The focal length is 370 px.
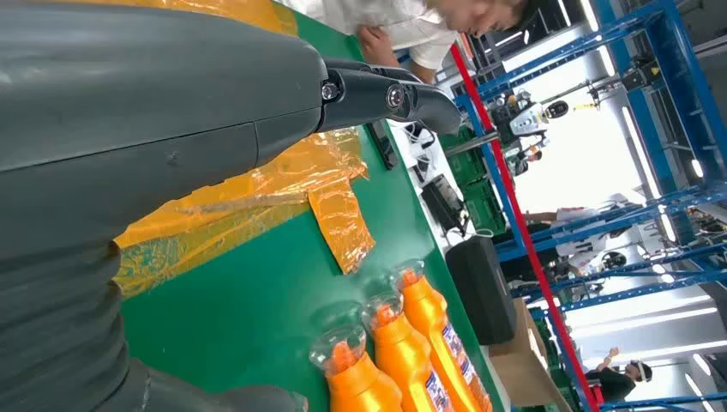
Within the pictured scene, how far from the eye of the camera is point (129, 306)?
0.261m
